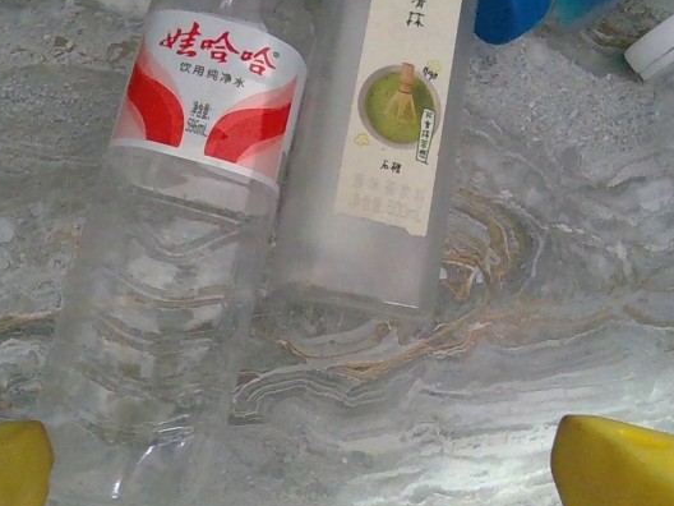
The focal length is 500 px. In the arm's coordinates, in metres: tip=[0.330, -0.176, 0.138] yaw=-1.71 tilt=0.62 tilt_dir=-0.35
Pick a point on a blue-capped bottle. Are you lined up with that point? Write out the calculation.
Blue-capped bottle: pixel (512, 0)
Where the gripper would land if lowered straight down: (257, 386)
Gap right in the image ≈ 0.099 m
Gap up in the image ≈ 0.155 m
Image right, in the arm's axes = (cos(yaw), sin(yaw)) = (cos(-1.71), sin(-1.71)) = (-0.139, -0.990)
Image up, in the arm's axes = (-sin(yaw), cos(yaw)) = (0.990, -0.139)
Move = gap right × image right + gap up × image up = 0.099 × (-0.139, -0.990) + 0.155 × (0.990, -0.139) = (0.140, -0.120) m
Goal = tip + move = (0.330, -0.176) + (0.140, -0.120) = (0.470, -0.296) m
Length of the move = √(0.140² + (-0.120)²) = 0.184 m
Lined up (within 0.02 m)? 0.184 ≥ 0.02, so no
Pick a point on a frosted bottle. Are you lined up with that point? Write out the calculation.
Frosted bottle: pixel (382, 143)
Where the gripper would land if lowered straight down: (257, 386)
Gap right in the image ≈ 0.038 m
Gap up in the image ≈ 0.085 m
Image right, in the arm's axes = (cos(yaw), sin(yaw)) = (cos(-1.71), sin(-1.71)) = (-0.139, -0.990)
Image up, in the arm's axes = (-sin(yaw), cos(yaw)) = (0.990, -0.139)
Move = gap right × image right + gap up × image up = 0.038 × (-0.139, -0.990) + 0.085 × (0.990, -0.139) = (0.079, -0.049) m
Goal = tip + move = (0.330, -0.176) + (0.079, -0.049) = (0.409, -0.225) m
Length of the move = √(0.079² + (-0.049)²) = 0.093 m
Lined up (within 0.02 m)? 0.093 ≥ 0.02, so no
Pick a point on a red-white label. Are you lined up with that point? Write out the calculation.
Red-white label: pixel (207, 100)
Where the gripper would land if lowered straight down: (257, 386)
Gap right in the image ≈ -0.020 m
Gap up in the image ≈ 0.094 m
Image right, in the arm's axes = (cos(yaw), sin(yaw)) = (cos(-1.71), sin(-1.71)) = (-0.139, -0.990)
Image up, in the arm's axes = (-sin(yaw), cos(yaw)) = (0.990, -0.139)
Move = gap right × image right + gap up × image up = -0.020 × (-0.139, -0.990) + 0.094 × (0.990, -0.139) = (0.096, 0.007) m
Goal = tip + move = (0.330, -0.176) + (0.096, 0.007) = (0.426, -0.169) m
Length of the move = √(0.096² + 0.007²) = 0.096 m
Lined up (within 0.02 m)? 0.096 ≥ 0.02, so no
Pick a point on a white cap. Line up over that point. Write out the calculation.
White cap: pixel (669, 45)
Where the gripper would land if lowered straight down: (257, 386)
Gap right in the image ≈ 0.188 m
Gap up in the image ≈ 0.154 m
Image right, in the arm's axes = (cos(yaw), sin(yaw)) = (cos(-1.71), sin(-1.71)) = (-0.139, -0.990)
Image up, in the arm's axes = (-sin(yaw), cos(yaw)) = (0.990, -0.139)
Move = gap right × image right + gap up × image up = 0.188 × (-0.139, -0.990) + 0.154 × (0.990, -0.139) = (0.126, -0.208) m
Goal = tip + move = (0.330, -0.176) + (0.126, -0.208) = (0.456, -0.384) m
Length of the move = √(0.126² + (-0.208)²) = 0.243 m
Lined up already (within 0.02 m)? 0.243 ≥ 0.02, so no
